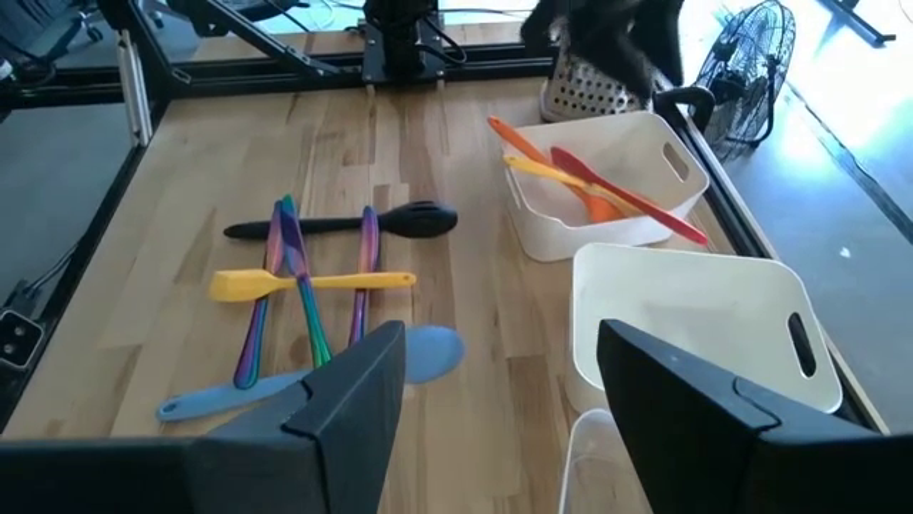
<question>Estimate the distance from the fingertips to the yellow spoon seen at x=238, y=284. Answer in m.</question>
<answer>0.422</answer>
